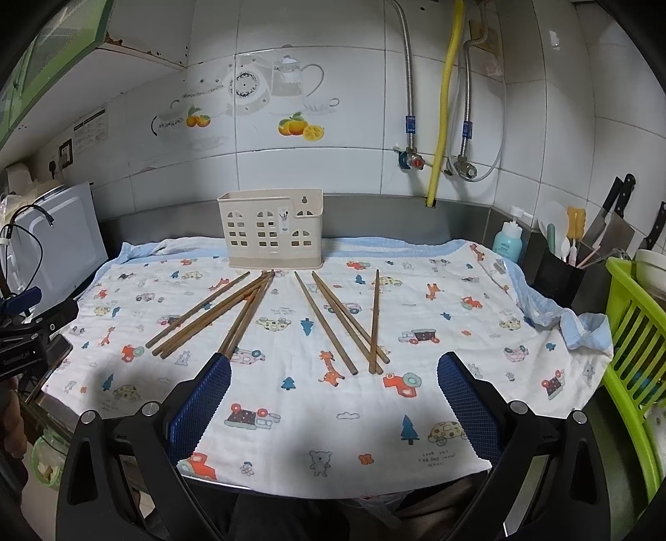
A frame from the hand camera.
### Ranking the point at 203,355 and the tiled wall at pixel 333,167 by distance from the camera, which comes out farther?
tiled wall at pixel 333,167

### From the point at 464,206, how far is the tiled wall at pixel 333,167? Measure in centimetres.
33.8

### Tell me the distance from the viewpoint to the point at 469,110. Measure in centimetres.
41.7

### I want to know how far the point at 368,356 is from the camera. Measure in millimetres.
306

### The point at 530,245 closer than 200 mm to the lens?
Nope

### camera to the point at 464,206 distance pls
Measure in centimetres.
56.2

